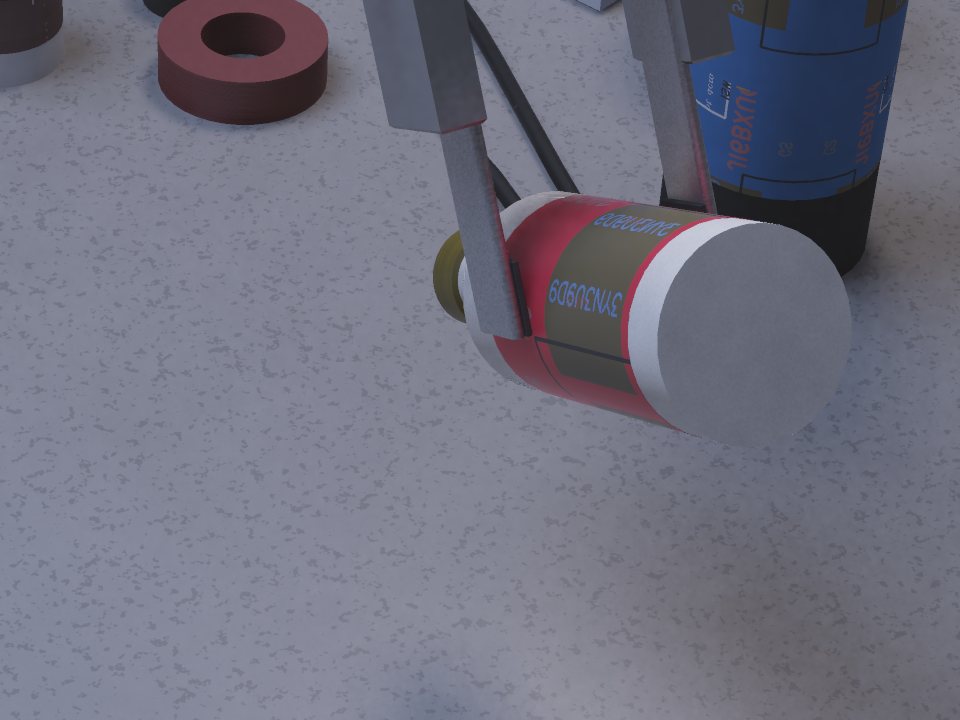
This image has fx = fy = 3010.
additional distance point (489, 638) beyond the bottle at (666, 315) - 17.8 centimeters
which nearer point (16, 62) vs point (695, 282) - point (695, 282)
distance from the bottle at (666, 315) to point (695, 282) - 1.1 centimeters
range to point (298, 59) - 112.5 centimeters
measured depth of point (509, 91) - 114.0 centimeters
